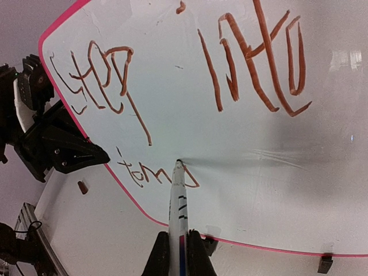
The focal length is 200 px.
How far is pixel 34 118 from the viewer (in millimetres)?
190

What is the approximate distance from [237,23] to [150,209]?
237 millimetres

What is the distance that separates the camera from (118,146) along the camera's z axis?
17.5 centimetres

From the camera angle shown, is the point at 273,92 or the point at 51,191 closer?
the point at 273,92

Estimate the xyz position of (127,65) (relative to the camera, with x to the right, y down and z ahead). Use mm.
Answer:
(-31, -43, 109)

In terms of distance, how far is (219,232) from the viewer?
0.21 m

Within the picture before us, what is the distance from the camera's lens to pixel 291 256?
19.2cm

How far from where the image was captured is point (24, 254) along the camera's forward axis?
324 millimetres

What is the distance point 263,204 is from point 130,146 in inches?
4.74

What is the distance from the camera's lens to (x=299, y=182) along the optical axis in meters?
0.11

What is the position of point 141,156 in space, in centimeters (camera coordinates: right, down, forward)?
(-3.3, 1.5, 16.9)

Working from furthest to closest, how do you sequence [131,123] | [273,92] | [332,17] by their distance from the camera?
[131,123]
[273,92]
[332,17]

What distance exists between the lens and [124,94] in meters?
0.13

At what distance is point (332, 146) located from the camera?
0.09 metres

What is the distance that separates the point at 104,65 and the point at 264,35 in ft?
0.32

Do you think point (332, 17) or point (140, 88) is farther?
point (140, 88)

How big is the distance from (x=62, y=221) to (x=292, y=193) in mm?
505
